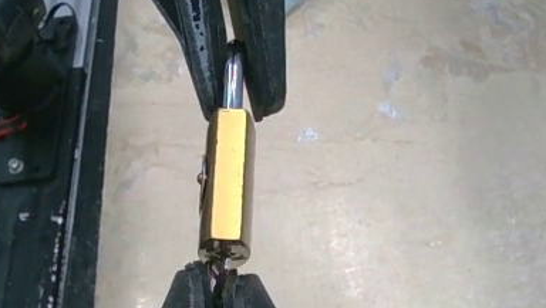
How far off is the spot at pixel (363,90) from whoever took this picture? 54.3 cm.
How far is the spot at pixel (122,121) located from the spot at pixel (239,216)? 45.4 cm.
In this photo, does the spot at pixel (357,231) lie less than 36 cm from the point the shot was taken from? No.
